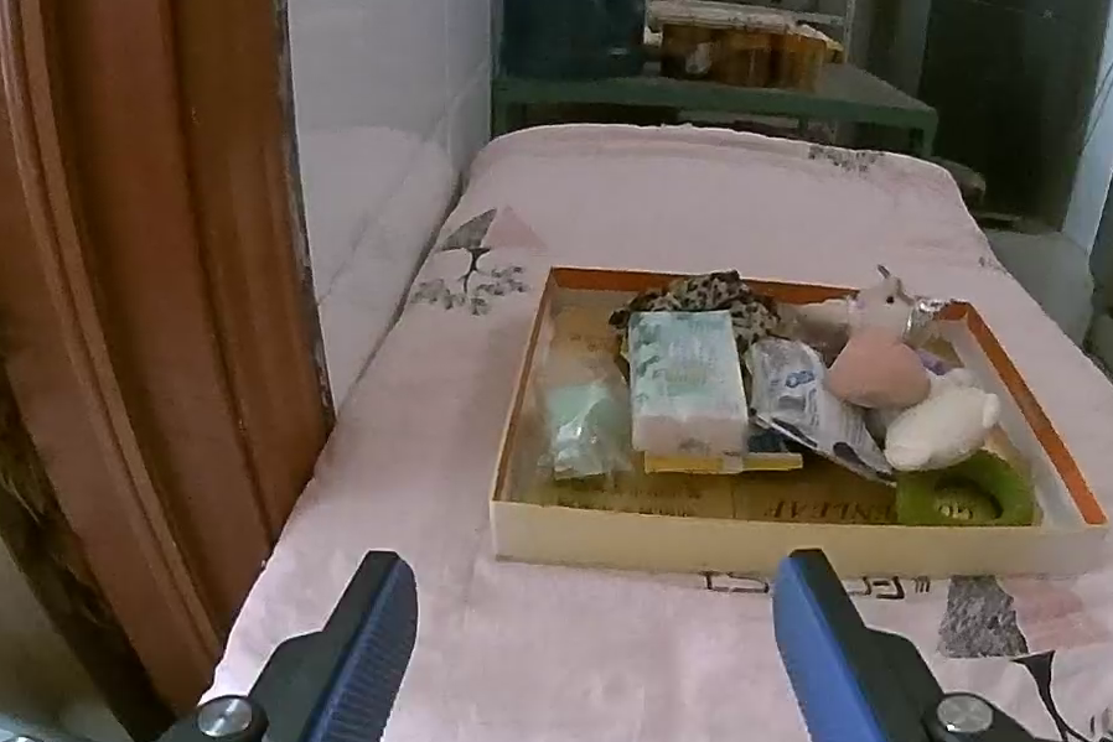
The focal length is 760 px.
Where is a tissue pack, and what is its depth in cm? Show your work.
Location: (687, 377)
Edge pixels: (631, 387), (743, 380)
Apparent size = √((743 − 631)² + (387 − 380)²) = 112 px
Physical size ≈ 5.3 cm
Distance = focal length × physical size ÷ apparent size = 760 × 5.3 ÷ 112 = 36.0 cm
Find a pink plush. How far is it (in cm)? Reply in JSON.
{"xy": [876, 367], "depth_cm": 34.9}
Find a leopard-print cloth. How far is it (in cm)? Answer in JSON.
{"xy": [699, 290], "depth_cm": 44.1}
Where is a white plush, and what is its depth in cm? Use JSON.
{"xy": [938, 423], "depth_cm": 33.5}
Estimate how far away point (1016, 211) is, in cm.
235.1
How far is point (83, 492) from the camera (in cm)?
32.3
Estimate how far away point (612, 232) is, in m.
0.65
